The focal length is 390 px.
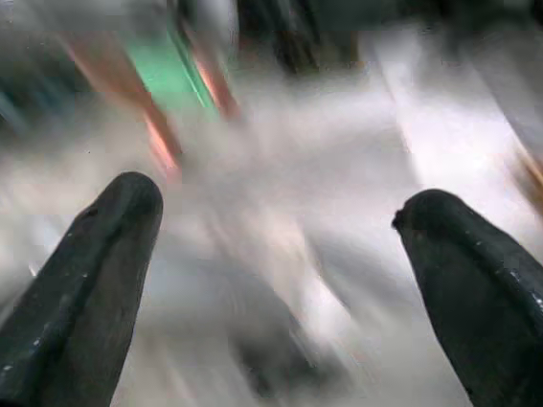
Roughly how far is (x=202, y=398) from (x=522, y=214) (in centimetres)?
78.3

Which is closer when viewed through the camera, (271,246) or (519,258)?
(519,258)

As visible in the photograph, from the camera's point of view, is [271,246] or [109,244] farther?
[271,246]

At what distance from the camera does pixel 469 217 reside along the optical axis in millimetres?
82

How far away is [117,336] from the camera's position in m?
0.075

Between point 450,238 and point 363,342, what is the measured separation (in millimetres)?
755

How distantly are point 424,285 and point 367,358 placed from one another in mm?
730

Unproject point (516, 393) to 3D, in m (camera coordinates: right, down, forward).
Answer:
(0.040, 0.031, 0.066)

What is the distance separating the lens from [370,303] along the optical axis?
815 millimetres

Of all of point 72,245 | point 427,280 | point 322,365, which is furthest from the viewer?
point 322,365

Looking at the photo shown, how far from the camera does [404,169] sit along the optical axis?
100.3cm

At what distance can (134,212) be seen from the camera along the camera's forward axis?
84 mm

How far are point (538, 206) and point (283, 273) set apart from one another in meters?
0.572

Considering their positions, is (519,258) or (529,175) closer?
(519,258)

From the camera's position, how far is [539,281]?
65 millimetres

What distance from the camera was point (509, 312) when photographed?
6.5cm

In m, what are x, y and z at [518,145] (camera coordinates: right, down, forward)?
(0.601, -0.143, 0.966)

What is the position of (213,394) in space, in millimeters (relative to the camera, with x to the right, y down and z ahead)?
(-119, 387, 797)

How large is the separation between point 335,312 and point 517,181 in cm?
51.6

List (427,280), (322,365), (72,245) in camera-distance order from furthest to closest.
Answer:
(322,365)
(427,280)
(72,245)

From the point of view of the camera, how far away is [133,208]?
0.276 feet

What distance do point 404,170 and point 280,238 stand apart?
361 mm

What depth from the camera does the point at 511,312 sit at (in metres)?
0.064
